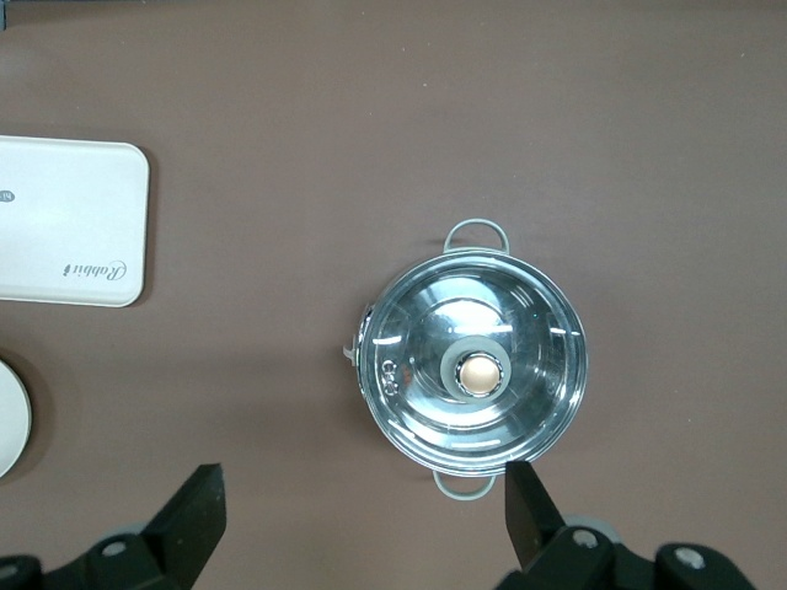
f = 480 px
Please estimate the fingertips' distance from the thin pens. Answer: This photo doesn't show any thin pens.
Is there a pale grey-green cooking pot in this image? Reply YES or NO. Answer: YES.
